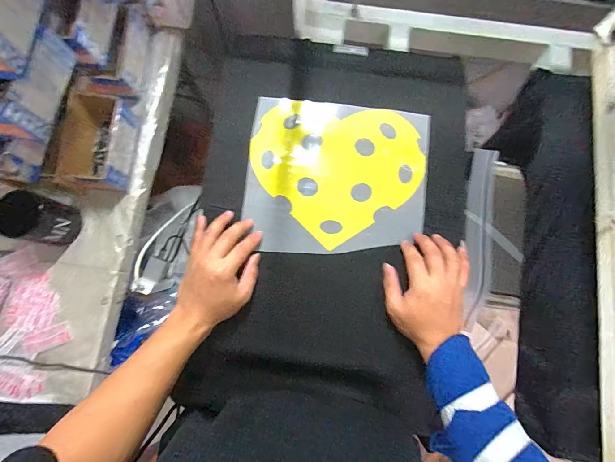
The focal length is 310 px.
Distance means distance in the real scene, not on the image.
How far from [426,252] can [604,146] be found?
0.27m

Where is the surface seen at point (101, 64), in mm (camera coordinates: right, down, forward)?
(-373, -302, 563)

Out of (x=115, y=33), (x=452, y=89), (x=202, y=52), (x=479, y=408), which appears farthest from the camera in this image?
(x=202, y=52)

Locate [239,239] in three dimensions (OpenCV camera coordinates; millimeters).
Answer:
(-95, 11, 434)

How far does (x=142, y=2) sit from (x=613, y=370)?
37.24 inches

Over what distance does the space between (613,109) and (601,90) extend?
40 mm

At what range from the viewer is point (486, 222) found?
0.57 m

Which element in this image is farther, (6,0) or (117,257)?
(117,257)

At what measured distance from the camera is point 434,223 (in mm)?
466

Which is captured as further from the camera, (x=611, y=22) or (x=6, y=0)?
(x=611, y=22)

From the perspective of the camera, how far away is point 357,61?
20.68 inches

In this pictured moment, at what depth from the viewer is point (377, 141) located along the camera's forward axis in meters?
0.49

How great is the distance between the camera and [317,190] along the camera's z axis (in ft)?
1.57

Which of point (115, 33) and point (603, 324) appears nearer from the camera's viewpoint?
point (603, 324)

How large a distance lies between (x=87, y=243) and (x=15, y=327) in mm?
197

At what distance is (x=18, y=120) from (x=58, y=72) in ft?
0.32

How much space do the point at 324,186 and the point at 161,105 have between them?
1.408 ft

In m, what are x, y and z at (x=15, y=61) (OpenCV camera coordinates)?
(-0.352, -0.205, 0.375)

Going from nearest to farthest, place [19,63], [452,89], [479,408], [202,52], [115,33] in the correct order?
[479,408] → [19,63] → [452,89] → [115,33] → [202,52]

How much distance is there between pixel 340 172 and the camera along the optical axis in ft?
1.60

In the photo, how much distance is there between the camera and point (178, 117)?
0.81 meters

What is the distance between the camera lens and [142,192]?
623 millimetres

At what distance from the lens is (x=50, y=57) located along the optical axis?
17.11 inches
